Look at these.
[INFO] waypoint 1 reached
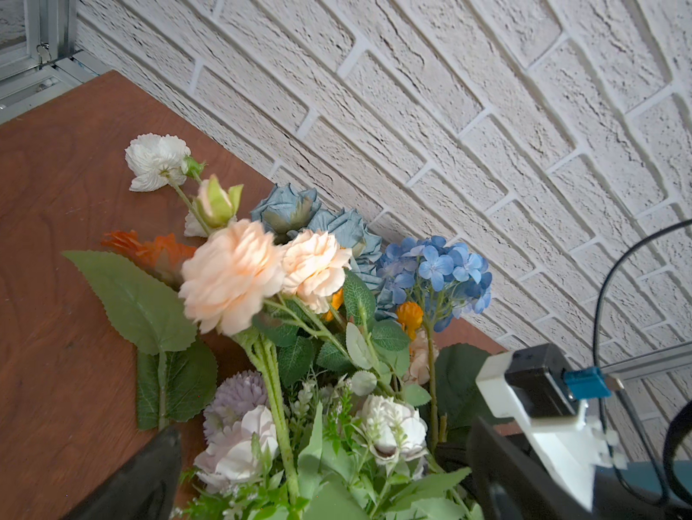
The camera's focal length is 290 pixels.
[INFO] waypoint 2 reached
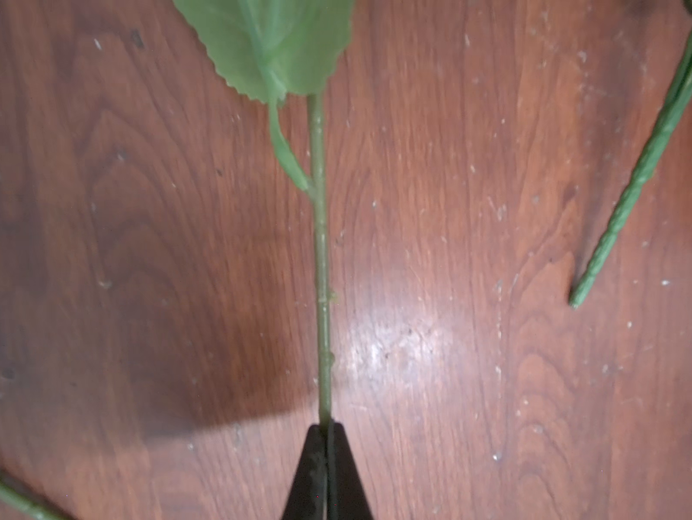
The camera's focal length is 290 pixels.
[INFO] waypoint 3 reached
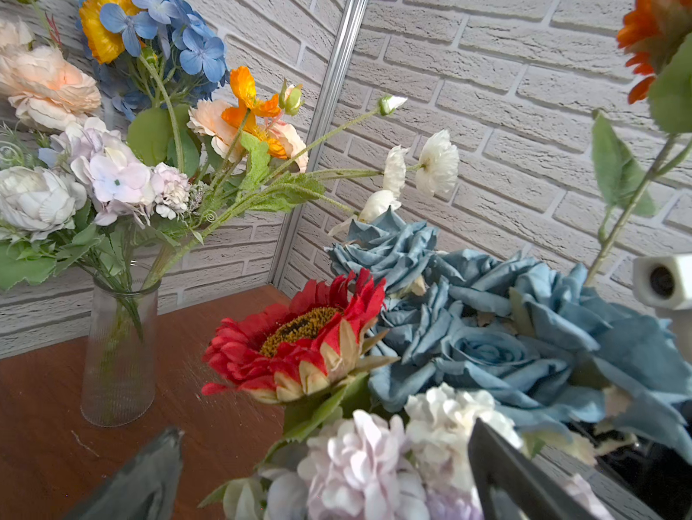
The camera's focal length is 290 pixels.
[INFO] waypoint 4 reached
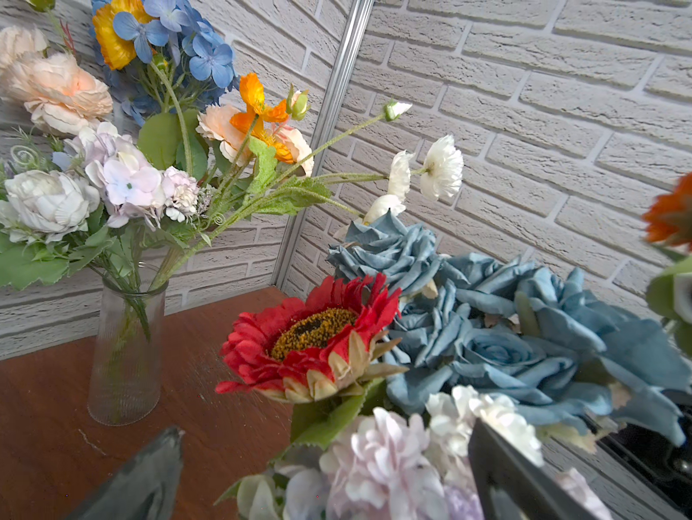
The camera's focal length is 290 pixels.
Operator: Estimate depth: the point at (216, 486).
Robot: Roughly 14.2 in
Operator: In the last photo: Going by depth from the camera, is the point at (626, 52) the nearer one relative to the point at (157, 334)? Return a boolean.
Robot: False
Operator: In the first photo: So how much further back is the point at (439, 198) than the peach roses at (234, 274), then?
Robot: Roughly 12.8 in
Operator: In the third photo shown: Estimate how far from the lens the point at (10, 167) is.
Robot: Roughly 8.4 in
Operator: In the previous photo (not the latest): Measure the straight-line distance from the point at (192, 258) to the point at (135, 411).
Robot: Roughly 12.1 in
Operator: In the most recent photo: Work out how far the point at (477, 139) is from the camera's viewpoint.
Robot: Roughly 22.3 in
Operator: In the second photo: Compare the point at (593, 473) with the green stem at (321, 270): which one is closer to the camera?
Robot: The green stem at (321, 270)
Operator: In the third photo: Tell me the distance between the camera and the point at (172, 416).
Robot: Roughly 16.0 in
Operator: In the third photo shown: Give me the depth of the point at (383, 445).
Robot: Roughly 4.2 in
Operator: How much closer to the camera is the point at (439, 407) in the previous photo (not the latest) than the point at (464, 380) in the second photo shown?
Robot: 0.9 in
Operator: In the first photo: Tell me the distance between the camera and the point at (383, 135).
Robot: Roughly 16.6 in
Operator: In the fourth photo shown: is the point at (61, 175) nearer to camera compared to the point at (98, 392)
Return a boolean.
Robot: True
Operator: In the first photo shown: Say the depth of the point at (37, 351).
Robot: Roughly 7.3 in
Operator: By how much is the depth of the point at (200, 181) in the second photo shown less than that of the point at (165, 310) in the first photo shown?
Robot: 3.8 in
